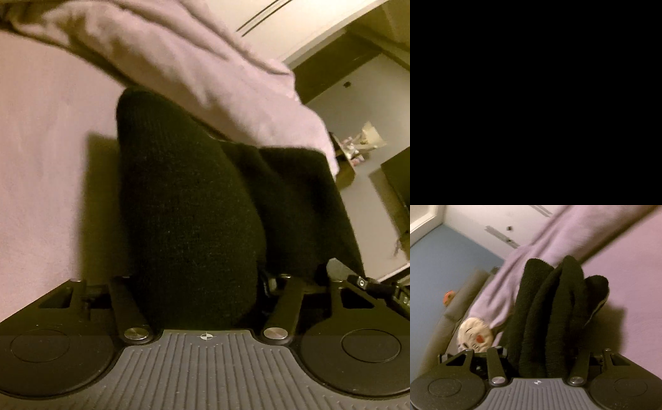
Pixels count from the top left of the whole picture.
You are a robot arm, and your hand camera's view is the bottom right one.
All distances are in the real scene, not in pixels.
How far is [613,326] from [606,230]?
232 mm

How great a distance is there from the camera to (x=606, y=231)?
242mm

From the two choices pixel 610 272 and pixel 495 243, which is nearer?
pixel 610 272

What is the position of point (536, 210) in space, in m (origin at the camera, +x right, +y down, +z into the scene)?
(0.009, -1.369, 1.489)

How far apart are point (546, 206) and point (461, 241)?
1.615 metres

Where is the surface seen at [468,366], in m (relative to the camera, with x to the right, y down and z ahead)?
(-0.038, 0.033, 0.062)

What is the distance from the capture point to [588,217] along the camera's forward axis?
249 millimetres

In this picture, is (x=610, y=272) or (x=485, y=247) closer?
(x=610, y=272)

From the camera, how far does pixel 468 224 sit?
72.64 inches

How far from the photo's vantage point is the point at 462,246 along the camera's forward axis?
1926 mm

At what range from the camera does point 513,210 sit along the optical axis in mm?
1557

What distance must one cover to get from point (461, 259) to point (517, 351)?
7.567 feet

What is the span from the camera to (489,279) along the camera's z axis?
178.4cm

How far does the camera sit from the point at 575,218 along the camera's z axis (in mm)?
287

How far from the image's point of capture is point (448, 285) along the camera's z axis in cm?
159.4

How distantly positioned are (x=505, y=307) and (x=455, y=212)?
2446 millimetres

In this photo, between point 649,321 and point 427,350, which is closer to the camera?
point 649,321
